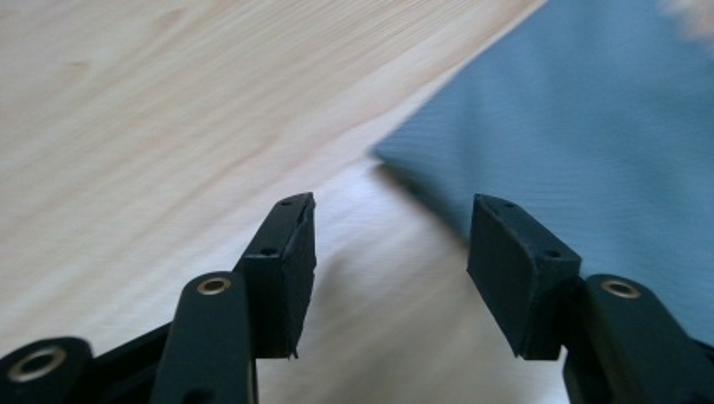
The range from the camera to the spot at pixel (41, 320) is 5 inches.
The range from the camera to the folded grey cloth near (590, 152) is 5 inches.
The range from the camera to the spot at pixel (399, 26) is 6 inches.
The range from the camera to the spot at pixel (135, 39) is 7 inches.
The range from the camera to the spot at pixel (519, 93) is 5 inches.
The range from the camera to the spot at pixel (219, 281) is 3 inches.
